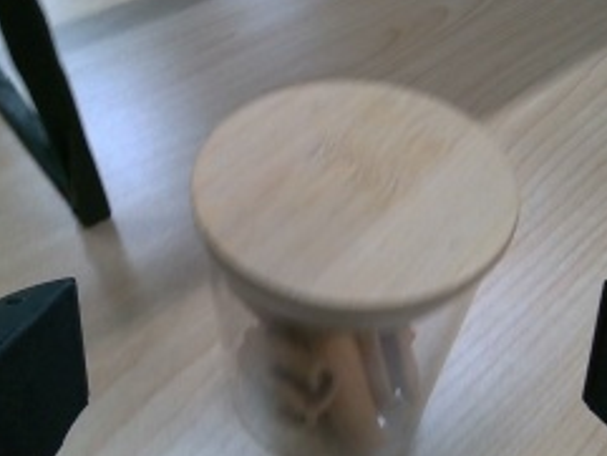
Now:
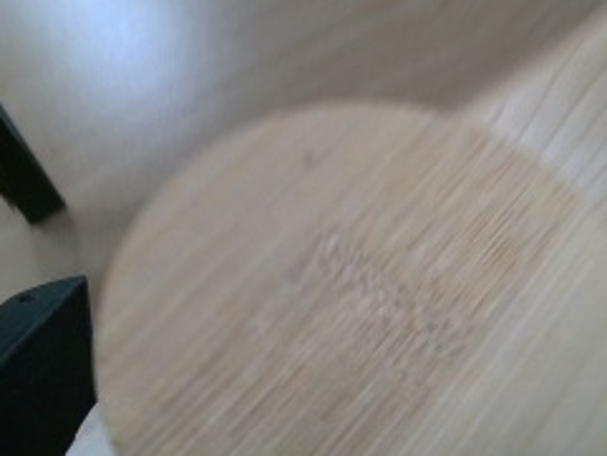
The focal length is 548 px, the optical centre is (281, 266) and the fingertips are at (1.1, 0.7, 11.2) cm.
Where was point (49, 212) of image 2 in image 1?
[97, 220]
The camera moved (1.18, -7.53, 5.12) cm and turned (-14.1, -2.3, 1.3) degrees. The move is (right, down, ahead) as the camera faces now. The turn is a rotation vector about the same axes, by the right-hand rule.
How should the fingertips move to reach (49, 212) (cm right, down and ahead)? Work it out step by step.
Match in image 1: (97, 220)
Lens distortion: small
With the camera's turn undone = (97, 220) rotated by (14.1, 2.3, -1.3) degrees = (110, 84)
Parallax in y = 84 − 212 = -128 px
Pixels from centre = 84 − 266 = -182 px
Depth = (focal length × move down − pixels from centre × move ahead) ÷ parallax = (548 × (-7.53) − (-182) × 5.12) ÷ (-128) = (-4126.44 − (-931.84)) ÷ (-128) = -3194.6 ÷ (-128) = 25.0 cm
Right of the camera = (x − centre x) × depth ÷ focal length = (49 − 281) × 25.0 ÷ 548 = -10.6 cm
Down from the camera = (y − centre y) × depth ÷ focal length = (212 − 266) × 25.0 ÷ 548 = -2.5 cm
From the fingertips = (right, down, depth) − fingertips = (-10.6, -2.5, 25.0) − (1.1, 0.7, 11.2) = (-11.7, -3.2, 13.8) cm
If I closed now, would that point be between the fingertips? no
